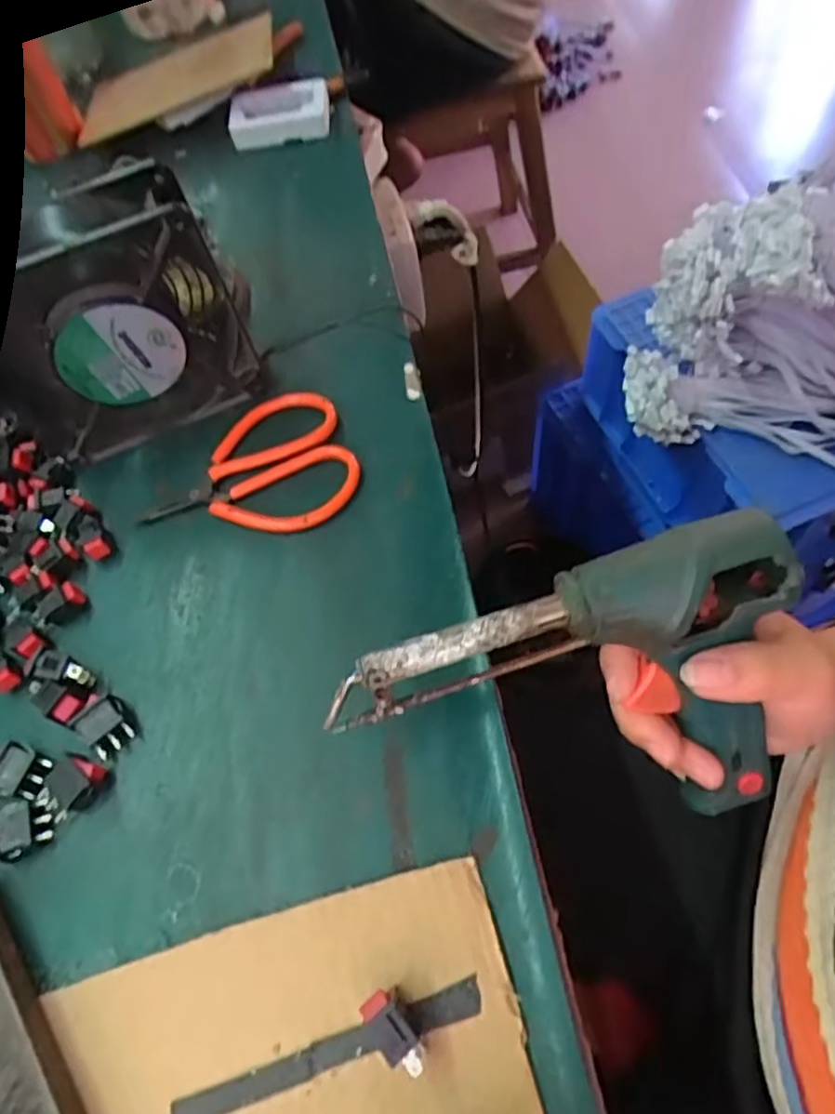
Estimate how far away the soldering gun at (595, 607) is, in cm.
29.3
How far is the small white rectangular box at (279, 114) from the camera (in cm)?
49.2
